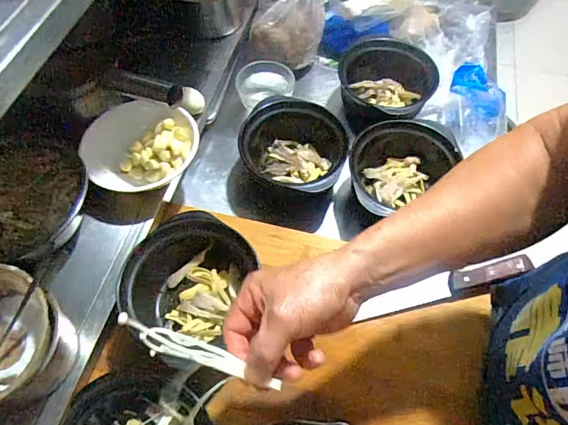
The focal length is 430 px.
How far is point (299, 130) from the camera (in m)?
0.649
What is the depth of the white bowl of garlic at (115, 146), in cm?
65.4
